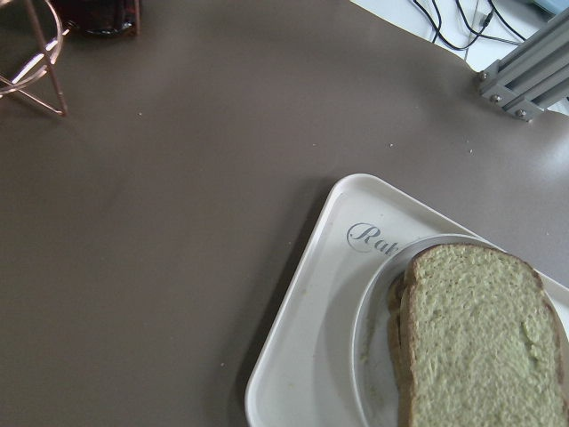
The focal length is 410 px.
The point at <528, 255> lies at roughly 39.1 centimetres from the camera.
The camera is separated from the point at <401, 153> by 37.5 centimetres.
The point at <535, 392> sits 27.7 centimetres from the camera.
The range from the camera to the point at <435, 269> is 29.9 centimetres.
Looking through the camera, the point at <183, 285> is about 28.6 centimetres away.
Depth-wise, the point at <295, 98> exceeds the point at <23, 123> by 7.4 centimetres.
